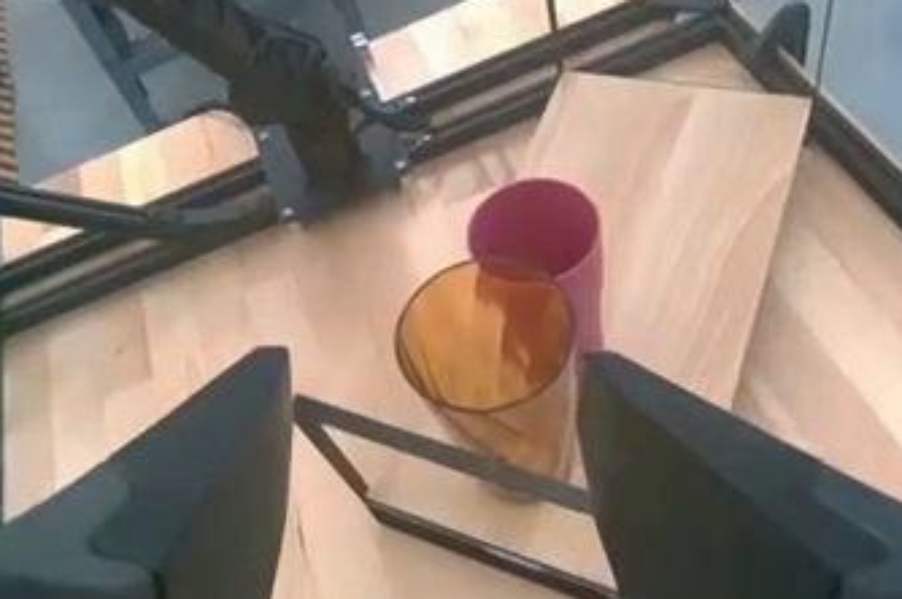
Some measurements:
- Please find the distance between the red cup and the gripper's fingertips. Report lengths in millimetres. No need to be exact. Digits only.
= 431
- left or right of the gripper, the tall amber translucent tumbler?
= right
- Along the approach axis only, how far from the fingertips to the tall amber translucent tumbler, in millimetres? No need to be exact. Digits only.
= 357
